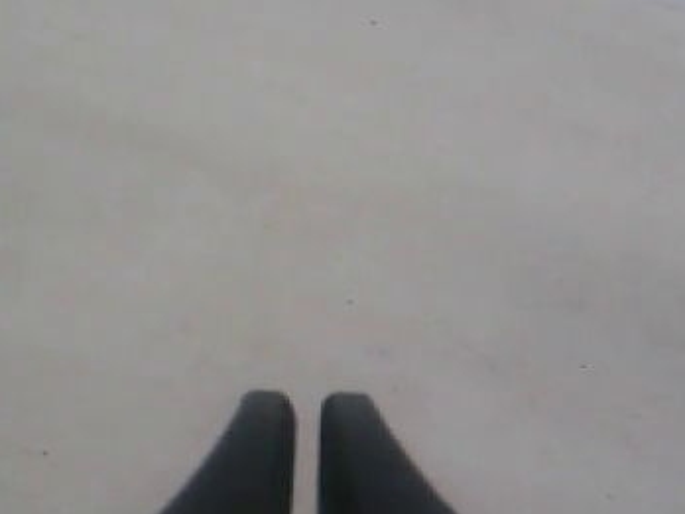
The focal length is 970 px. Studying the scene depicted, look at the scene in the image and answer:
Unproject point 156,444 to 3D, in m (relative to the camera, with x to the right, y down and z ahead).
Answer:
(-0.056, 0.056, 0.291)

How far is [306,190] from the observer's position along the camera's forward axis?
0.399 metres

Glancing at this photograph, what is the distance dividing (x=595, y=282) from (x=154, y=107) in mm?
200

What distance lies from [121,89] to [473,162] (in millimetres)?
162

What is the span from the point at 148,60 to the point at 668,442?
272 mm

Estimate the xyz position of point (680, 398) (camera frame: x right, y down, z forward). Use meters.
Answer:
(0.125, 0.053, 0.366)

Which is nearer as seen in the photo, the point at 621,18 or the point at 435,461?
the point at 435,461

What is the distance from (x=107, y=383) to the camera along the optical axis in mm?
303

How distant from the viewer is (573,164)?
467mm

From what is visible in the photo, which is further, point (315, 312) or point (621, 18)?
point (621, 18)

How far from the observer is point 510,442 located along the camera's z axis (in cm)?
32.9

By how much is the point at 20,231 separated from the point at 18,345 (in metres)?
0.053

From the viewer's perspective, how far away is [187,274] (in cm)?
34.6

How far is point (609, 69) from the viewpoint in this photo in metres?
0.550

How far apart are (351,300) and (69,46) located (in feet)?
0.598

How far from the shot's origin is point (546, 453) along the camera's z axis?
0.329m

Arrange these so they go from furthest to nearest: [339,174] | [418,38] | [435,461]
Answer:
1. [418,38]
2. [339,174]
3. [435,461]

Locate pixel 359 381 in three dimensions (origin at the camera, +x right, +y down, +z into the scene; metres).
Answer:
(0.006, 0.042, 0.330)

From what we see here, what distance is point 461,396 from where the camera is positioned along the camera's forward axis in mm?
338

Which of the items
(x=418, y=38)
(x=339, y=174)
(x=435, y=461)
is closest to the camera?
(x=435, y=461)

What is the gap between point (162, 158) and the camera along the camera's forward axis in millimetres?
390

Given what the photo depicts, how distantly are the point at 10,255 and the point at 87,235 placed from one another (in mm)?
28

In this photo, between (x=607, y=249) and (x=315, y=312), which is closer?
(x=315, y=312)
